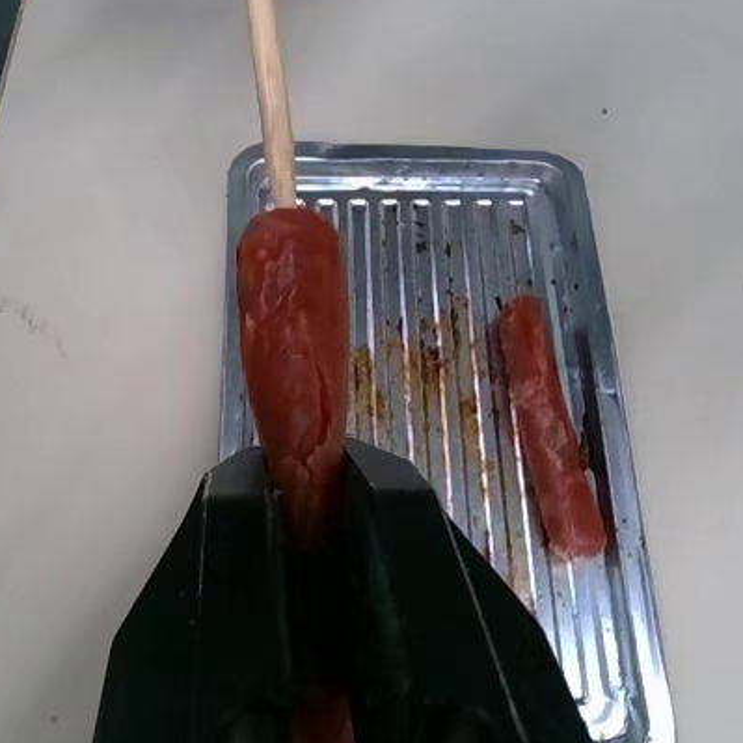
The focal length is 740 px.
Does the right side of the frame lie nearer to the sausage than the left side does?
yes

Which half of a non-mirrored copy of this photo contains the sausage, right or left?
right

